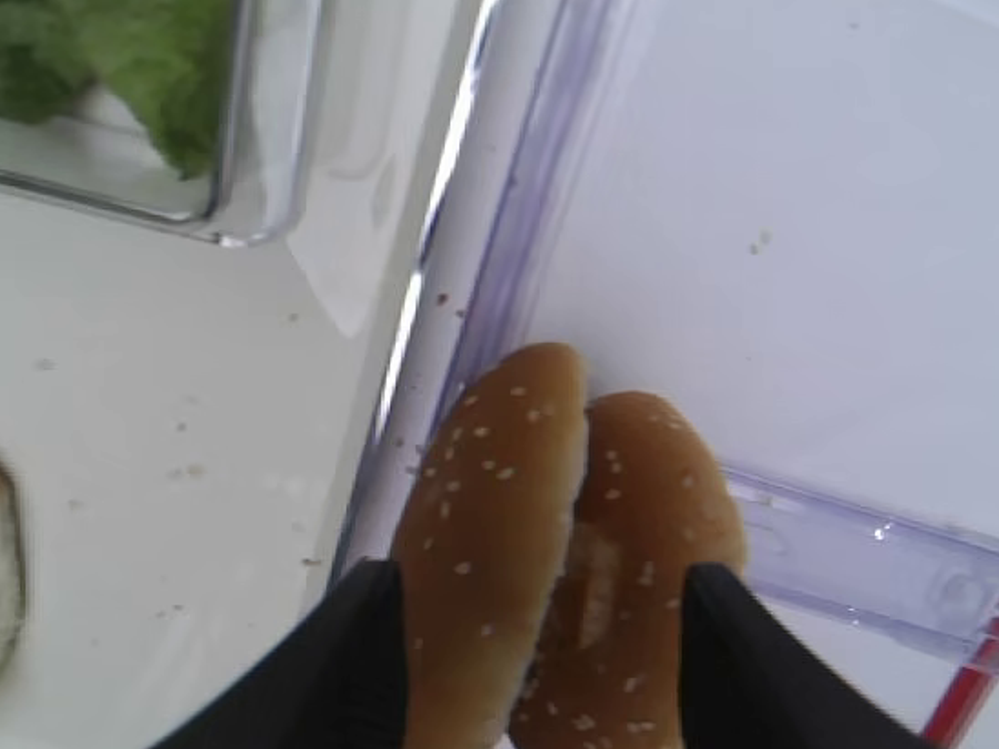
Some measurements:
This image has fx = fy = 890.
- how far is the red strip away from the gripper tips
Measure in metres. Digits only.
= 0.197
